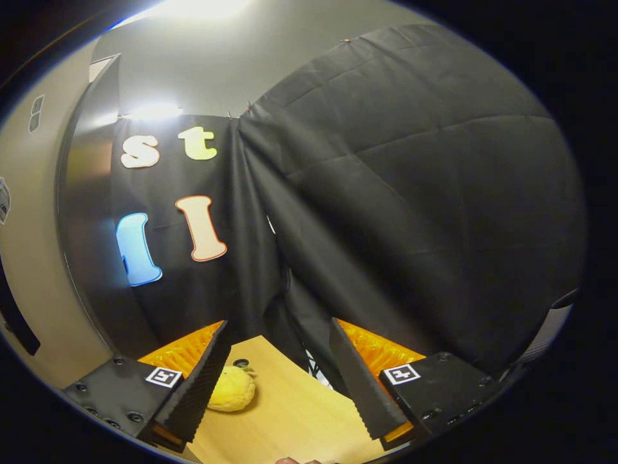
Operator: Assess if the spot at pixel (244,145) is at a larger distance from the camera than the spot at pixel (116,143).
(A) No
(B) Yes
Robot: B
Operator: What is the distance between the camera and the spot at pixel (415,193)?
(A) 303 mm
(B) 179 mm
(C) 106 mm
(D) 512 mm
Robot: D
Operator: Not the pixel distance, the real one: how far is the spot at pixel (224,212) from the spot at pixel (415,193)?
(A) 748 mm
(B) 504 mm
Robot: A
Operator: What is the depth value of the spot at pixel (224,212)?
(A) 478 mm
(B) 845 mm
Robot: B
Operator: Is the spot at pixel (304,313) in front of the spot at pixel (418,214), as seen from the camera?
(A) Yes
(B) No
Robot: B
